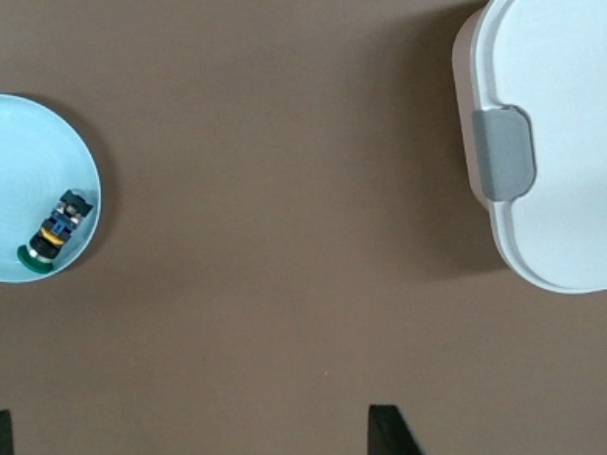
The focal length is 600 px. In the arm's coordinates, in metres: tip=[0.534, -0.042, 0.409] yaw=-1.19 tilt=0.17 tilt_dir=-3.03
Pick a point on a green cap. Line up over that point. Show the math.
Green cap: at (54, 236)
Spot straight below the gripper: (241, 145)
Error right in the picture ≈ -0.173 m
Error up in the picture ≈ -0.076 m
Picture right, in the arm's axes = (cos(yaw), sin(yaw)) = (cos(-1.19), sin(-1.19)) = (0.372, -0.928)
Picture up, in the arm's axes = (-sin(yaw), cos(yaw)) = (0.928, 0.372)
Move = error right × picture right + error up × picture up = -0.173 × (0.372, -0.928) + (-0.076) × (0.928, 0.372) = (-0.135, 0.132) m
Goal = tip + move = (0.534, -0.042) + (-0.135, 0.132) = (0.399, 0.090) m
Length of the move = √((-0.135)² + 0.132²) = 0.189 m
Already lined up (within 0.02 m)? 0.189 ≥ 0.02, so no
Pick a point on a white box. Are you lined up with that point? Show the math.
White box: at (601, 123)
Spot straight below the gripper: (241, 145)
Error right in the picture ≈ 0.249 m
Error up in the picture ≈ 0.040 m
Picture right, in the arm's axes = (cos(yaw), sin(yaw)) = (cos(-1.19), sin(-1.19)) = (0.372, -0.928)
Picture up, in the arm's axes = (-sin(yaw), cos(yaw)) = (0.928, 0.372)
Move = error right × picture right + error up × picture up = 0.249 × (0.372, -0.928) + 0.040 × (0.928, 0.372) = (0.130, -0.216) m
Goal = tip + move = (0.534, -0.042) + (0.130, -0.216) = (0.664, -0.258) m
Length of the move = √(0.130² + (-0.216)²) = 0.252 m
Lined up (within 0.02 m)? 0.252 ≥ 0.02, so no
